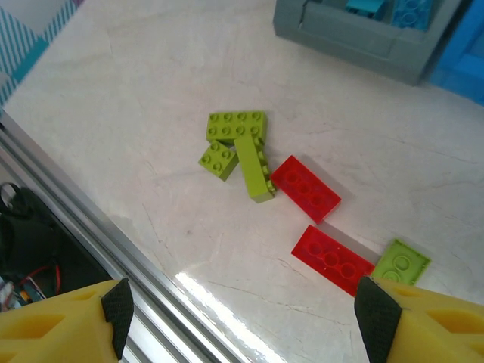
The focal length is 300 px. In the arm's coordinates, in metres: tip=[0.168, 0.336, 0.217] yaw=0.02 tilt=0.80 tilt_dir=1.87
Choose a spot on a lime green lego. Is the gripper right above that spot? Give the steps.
Lime green lego: at (402, 265)
Spot straight below the gripper: (303, 281)
Offset right in the picture ~ 0.085 m
Offset up in the picture ~ 0.013 m
Picture right, in the arm's axes = (cos(yaw), sin(yaw)) = (cos(0.02), sin(0.02)) = (1.000, 0.020)
Picture up, in the arm's axes = (-sin(yaw), cos(yaw)) = (-0.020, 1.000)
Move = offset right * picture right + offset up * picture up = 0.085 * (1.000, 0.020) + 0.013 * (-0.020, 1.000) = (0.085, 0.015) m
New position = tip + move = (0.168, 0.336) + (0.085, 0.015) = (0.253, 0.351) m
Length of the move = sqrt(0.085**2 + 0.015**2) = 0.086 m
Lined up (within 0.02 m)? 0.086 >= 0.02, so no
